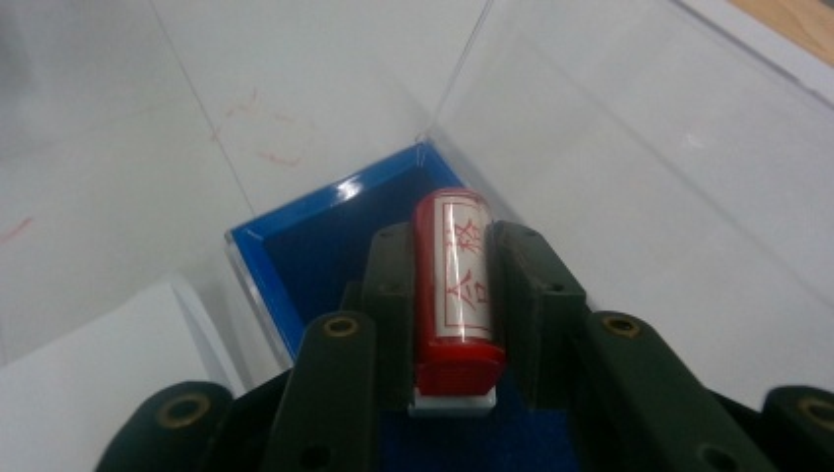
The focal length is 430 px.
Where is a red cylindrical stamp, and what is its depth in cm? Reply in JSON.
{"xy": [461, 362], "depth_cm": 8.3}
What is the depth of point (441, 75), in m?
0.22
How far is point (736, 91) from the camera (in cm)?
22.1
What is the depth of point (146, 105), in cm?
19.9
